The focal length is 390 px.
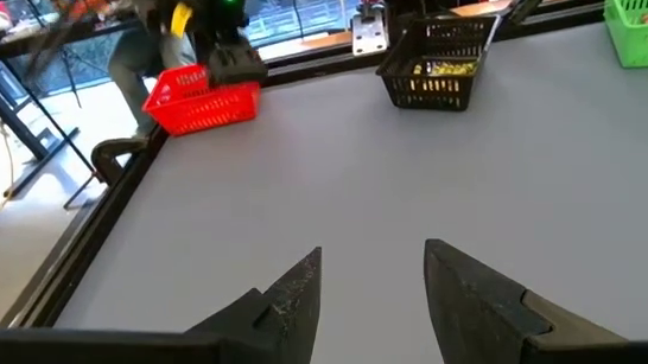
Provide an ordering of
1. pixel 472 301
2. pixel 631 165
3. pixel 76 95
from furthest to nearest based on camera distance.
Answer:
pixel 76 95
pixel 631 165
pixel 472 301

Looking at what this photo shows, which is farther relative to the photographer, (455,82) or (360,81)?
(360,81)

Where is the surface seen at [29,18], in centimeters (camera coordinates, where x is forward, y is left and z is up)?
(207.1, 157.5, 87.4)

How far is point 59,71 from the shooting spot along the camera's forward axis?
10.805 ft

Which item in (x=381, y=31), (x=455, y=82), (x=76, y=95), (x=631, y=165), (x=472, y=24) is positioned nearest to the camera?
(x=631, y=165)

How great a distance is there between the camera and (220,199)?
0.412 metres

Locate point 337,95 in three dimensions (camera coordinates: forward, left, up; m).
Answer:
(0.533, -0.019, 0.119)

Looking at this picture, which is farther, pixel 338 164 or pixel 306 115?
pixel 306 115

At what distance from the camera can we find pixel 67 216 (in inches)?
79.45

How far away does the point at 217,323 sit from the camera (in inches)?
2.45

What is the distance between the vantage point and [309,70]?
0.591m

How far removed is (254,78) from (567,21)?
440 mm

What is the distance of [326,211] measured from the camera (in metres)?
0.362

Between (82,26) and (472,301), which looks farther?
(82,26)

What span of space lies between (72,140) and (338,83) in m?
2.790

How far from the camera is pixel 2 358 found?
0.036 meters

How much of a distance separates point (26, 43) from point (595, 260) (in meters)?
2.275

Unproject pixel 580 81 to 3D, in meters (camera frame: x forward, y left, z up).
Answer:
(0.430, -0.290, 0.114)

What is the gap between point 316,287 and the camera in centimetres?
9.3

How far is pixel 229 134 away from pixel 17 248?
1.998m

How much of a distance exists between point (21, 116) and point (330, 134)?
9.498 feet

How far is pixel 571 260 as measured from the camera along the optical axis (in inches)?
10.46

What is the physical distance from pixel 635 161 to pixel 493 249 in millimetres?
157
